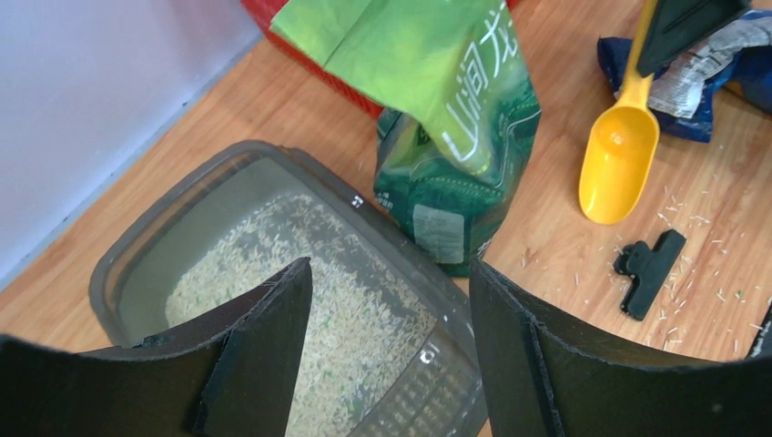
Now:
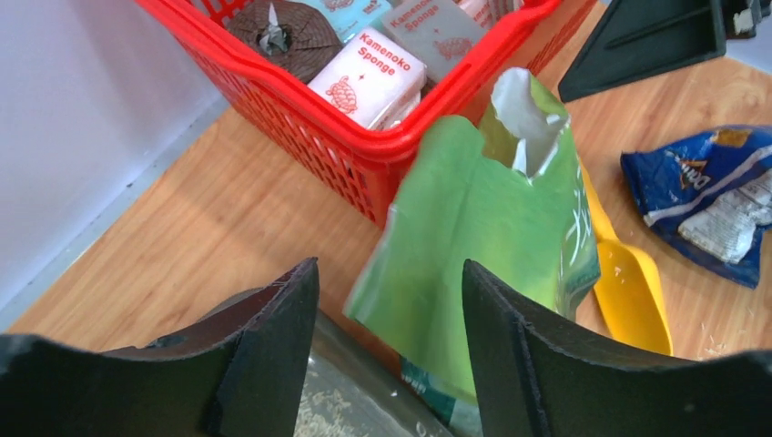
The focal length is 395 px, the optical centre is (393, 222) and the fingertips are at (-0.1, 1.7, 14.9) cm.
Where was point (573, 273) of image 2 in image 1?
[503, 91]
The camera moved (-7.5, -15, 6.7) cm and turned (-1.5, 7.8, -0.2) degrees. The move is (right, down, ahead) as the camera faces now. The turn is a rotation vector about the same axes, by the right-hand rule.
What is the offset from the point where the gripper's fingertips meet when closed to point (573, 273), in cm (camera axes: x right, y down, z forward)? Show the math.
Same point in image 1: (503, 91)
Lens distortion: small
Without the rotation = (503, 91) rotated by (1.5, -7.8, 0.2) degrees = (448, 84)
Disparity in y = 84 - 273 = -189 px
Pixels from centre = 84 - 222 = -138 px
Depth = (focal length * move down - pixels from centre * move ahead) / disparity = (395 * (-15) - (-138) * 6.7) / (-189) = (-5925 - (-924.6)) / (-189) = -5000.4 / (-189) = 26.5 cm
Right of the camera = (x - centre x) * depth / focal length = (573 - 393) * 26.5 / 395 = 12.1 cm
Down from the camera = (y - centre y) * depth / focal length = (273 - 222) * 26.5 / 395 = 3.4 cm
Offset = (right, down, depth) - fingertips = (12.1, 3.4, 26.5) - (-0.1, 1.7, 14.9) = (12.2, 1.7, 11.6) cm
Is that point where the fingertips would close? no
